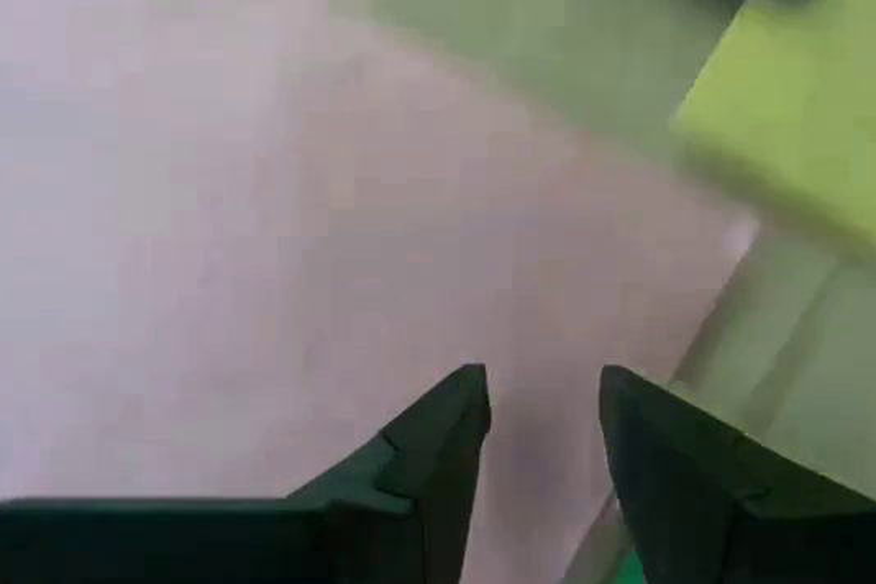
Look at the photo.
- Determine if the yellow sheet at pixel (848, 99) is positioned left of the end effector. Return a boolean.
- False
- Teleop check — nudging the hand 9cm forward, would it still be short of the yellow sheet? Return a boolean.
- False
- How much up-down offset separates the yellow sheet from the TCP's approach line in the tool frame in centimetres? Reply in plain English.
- You need 5.8cm up.
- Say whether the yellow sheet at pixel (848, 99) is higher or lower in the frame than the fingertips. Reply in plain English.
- In the frame, the yellow sheet at pixel (848, 99) appears higher than the fingertips.
